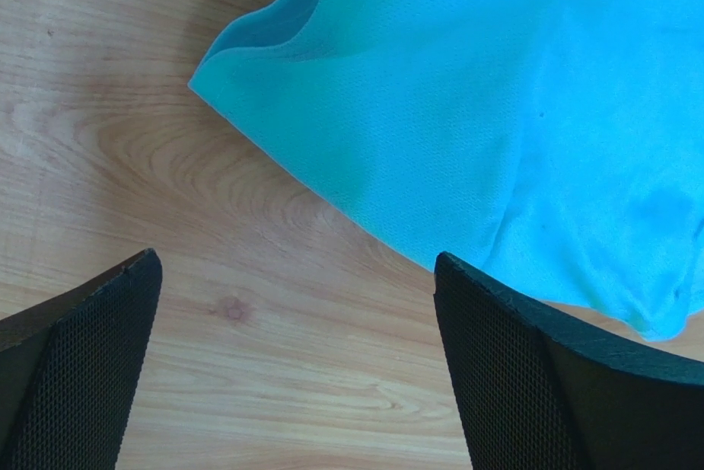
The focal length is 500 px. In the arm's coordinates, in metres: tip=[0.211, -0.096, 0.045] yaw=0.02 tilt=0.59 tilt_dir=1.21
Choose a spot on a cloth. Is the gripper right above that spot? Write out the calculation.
Cloth: at (502, 76)
Spot straight below the gripper: (268, 213)
Error right in the picture: about 0.088 m
Error up in the picture: about 0.051 m
Picture right, in the arm's axes = (cos(yaw), sin(yaw)) = (cos(0.02), sin(0.02)) = (1.000, 0.020)
Picture up, in the arm's axes = (-sin(yaw), cos(yaw)) = (-0.020, 1.000)
Move = error right * picture right + error up * picture up = 0.088 * (1.000, 0.020) + 0.051 * (-0.020, 1.000) = (0.087, 0.053) m
New position = tip + move = (0.211, -0.096) + (0.087, 0.053) = (0.298, -0.043) m
Distance to move = sqrt(0.087^2 + 0.053^2) = 0.102 m
Lined up (within 0.02 m)? 0.102 >= 0.02, so no
